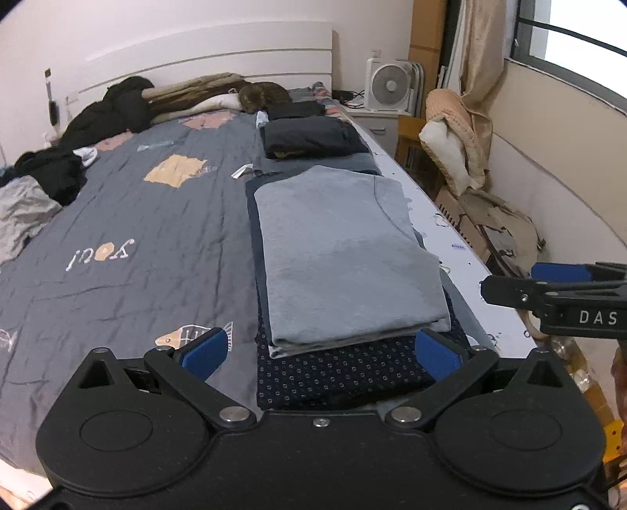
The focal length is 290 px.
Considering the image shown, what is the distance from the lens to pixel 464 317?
465 mm

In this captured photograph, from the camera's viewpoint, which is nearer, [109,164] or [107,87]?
[109,164]

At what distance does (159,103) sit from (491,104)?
1.604m

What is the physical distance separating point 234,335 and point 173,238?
294mm

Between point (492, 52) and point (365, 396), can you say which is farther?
point (492, 52)

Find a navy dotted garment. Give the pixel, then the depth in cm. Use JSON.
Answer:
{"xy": [336, 373], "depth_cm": 30.4}

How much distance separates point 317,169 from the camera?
468mm

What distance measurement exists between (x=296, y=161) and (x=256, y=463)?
2.353ft

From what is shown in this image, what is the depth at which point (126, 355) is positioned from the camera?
0.365 metres

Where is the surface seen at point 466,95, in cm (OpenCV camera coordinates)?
(64.3, -71.9, 104.5)

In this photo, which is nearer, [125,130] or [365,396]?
[365,396]

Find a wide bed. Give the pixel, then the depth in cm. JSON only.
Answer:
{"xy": [129, 219], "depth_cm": 62.3}

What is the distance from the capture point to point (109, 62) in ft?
3.661

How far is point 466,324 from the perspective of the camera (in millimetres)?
453

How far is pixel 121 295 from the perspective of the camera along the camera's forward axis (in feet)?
1.478

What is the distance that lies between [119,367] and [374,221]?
1.196 feet

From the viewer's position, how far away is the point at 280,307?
1.069ft

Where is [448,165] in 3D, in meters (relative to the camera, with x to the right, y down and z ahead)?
(0.456, -0.334, 0.955)

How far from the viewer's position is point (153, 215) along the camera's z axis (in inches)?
24.99
